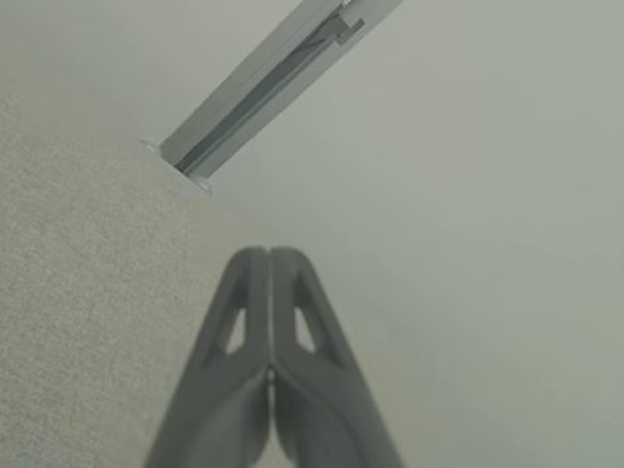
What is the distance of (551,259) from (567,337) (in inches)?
5.65

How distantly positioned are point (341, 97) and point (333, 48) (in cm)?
5.8

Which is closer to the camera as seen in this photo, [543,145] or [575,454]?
[543,145]

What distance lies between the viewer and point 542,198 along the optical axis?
0.821m

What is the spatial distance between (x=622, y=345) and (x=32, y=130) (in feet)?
2.902

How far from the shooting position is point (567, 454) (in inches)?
42.70

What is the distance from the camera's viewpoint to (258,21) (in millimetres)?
681

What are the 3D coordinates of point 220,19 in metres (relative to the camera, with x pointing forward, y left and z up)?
(0.677, 0.096, 0.228)

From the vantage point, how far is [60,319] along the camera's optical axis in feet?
0.852

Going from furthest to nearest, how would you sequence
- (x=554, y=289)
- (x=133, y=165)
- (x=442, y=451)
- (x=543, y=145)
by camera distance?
(x=554, y=289) > (x=543, y=145) > (x=442, y=451) > (x=133, y=165)

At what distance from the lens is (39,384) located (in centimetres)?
23.3

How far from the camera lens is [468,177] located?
80.2 cm

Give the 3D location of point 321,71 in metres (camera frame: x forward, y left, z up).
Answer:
(0.723, -0.011, 0.183)

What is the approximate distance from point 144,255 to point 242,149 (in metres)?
0.454

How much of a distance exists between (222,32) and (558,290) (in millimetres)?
560

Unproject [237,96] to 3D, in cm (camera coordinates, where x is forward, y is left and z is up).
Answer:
(73.0, 8.3, 15.7)

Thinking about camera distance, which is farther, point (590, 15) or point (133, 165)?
point (590, 15)

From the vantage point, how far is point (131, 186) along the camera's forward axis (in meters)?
0.373

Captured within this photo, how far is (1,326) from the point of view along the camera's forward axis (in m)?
0.236

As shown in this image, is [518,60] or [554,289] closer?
[518,60]

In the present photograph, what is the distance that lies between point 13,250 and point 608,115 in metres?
0.699

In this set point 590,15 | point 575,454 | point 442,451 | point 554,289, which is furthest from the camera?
point 575,454

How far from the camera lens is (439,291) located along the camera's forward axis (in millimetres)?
895
